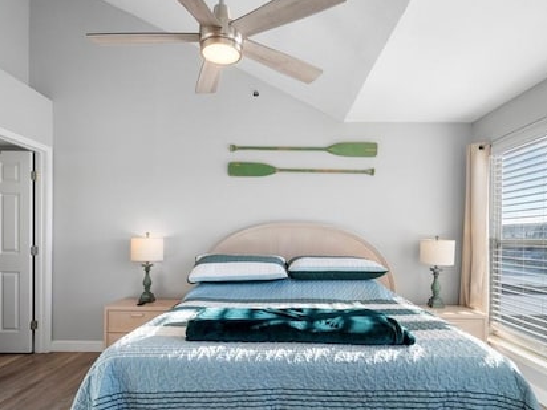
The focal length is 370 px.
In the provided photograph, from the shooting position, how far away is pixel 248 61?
353 cm

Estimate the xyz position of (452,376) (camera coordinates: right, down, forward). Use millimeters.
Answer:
(699, 673, 1422)

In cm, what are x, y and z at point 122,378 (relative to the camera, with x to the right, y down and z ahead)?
(-60, 69, 143)

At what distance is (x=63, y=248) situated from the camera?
354 cm

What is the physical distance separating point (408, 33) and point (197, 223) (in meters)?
2.33

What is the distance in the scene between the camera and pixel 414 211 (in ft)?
11.8

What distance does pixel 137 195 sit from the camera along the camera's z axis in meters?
3.58

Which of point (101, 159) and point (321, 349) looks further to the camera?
point (101, 159)

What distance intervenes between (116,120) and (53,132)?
603 millimetres

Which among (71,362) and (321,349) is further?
(71,362)

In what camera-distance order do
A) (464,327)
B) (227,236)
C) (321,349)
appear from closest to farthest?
1. (321,349)
2. (464,327)
3. (227,236)

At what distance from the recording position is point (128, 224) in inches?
140

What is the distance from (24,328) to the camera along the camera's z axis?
3.42m

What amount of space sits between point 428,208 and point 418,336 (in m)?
2.12

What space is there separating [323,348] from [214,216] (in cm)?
221

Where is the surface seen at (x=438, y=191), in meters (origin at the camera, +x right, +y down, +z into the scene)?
(1.58, -0.12, 3.62)

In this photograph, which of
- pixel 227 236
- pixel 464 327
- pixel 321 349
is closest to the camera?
pixel 321 349

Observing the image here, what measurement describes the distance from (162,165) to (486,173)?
2.95 metres

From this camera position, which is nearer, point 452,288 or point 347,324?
point 347,324

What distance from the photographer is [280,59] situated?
6.77 ft

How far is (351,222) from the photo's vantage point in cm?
358

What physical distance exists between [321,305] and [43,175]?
9.34 feet

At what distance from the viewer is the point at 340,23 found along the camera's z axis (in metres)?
2.32
